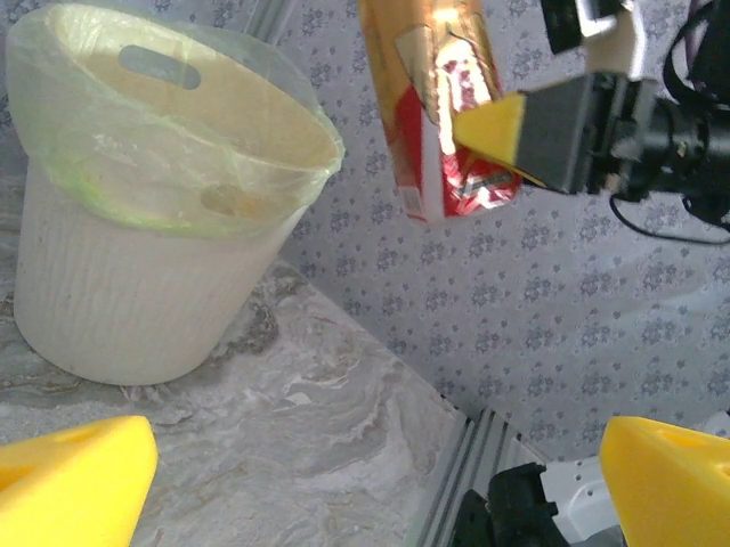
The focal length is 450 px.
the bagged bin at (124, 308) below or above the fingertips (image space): above
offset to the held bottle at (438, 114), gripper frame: 3.3 cm to the right; 4.6 cm up; 18.7 cm forward
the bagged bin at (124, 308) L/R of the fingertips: left
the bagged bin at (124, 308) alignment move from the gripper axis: 22.3 cm to the left; 12.6 cm down
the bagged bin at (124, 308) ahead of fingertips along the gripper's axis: 27.2 cm
